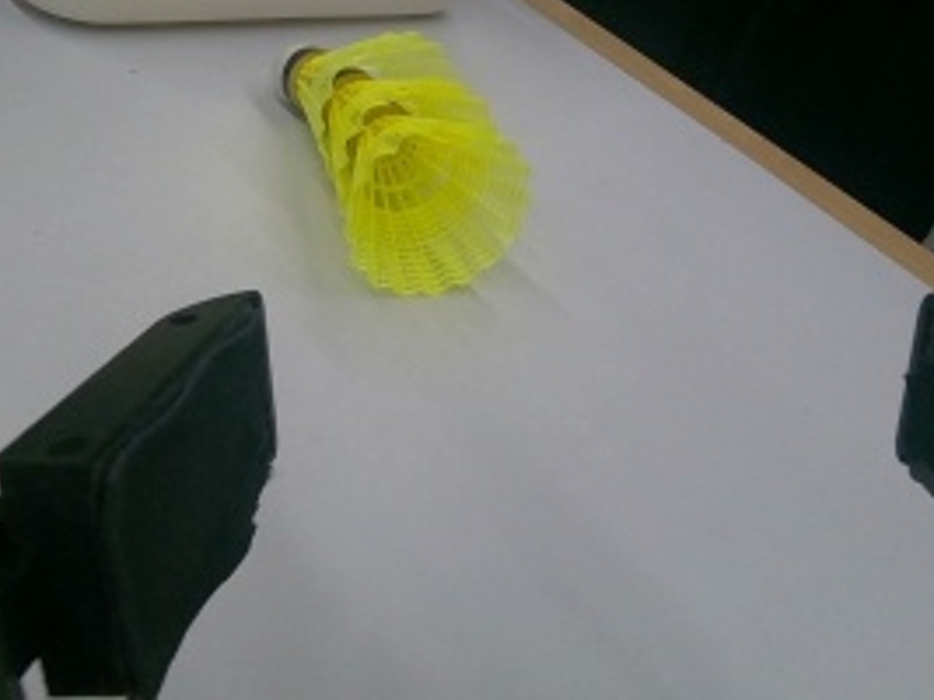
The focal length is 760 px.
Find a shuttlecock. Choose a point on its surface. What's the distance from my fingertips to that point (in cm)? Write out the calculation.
Where the fingertips would meet: at (579, 324), depth ≈ 11.2 cm
Shuttlecock: at (432, 176), depth ≈ 25.6 cm
Forward = object depth − fingertip depth = 25.6 − 11.2 = 14.4 cm
Right of the fingertips ≈ -3.8 cm
Down from the fingertips ≈ -4.1 cm
Straight-line distance = √(forward² + right² + down²) = √(14.4² + (-3.8)² + (-4.1)²) = 15.4 cm
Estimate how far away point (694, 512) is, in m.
0.228
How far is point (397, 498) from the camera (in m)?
0.198
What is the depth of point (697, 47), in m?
1.547
